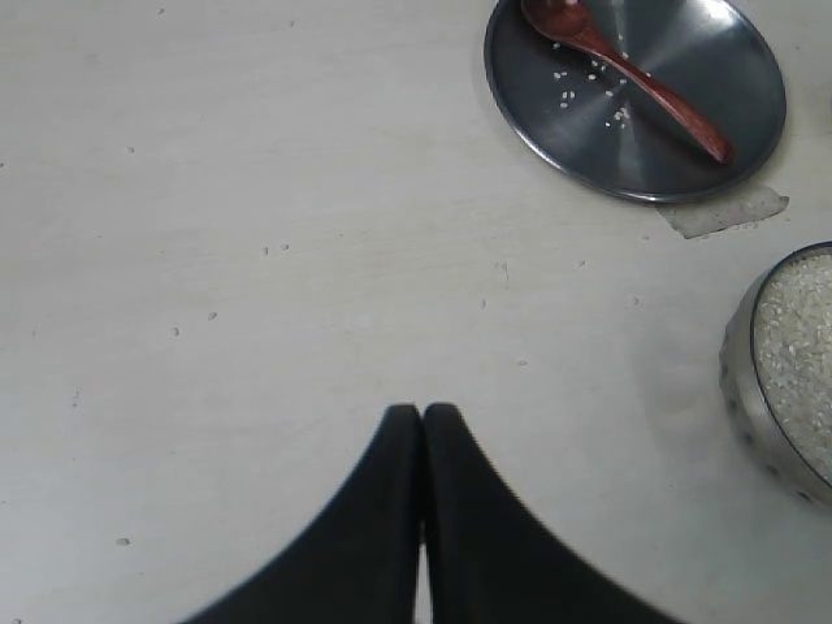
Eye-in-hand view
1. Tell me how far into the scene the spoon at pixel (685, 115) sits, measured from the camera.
0.417 metres.
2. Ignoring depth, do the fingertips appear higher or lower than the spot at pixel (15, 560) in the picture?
Higher.
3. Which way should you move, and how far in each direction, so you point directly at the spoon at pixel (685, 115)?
Right by 0.174 metres, then up by 0.027 metres.
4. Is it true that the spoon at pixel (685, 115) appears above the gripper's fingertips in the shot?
Yes.
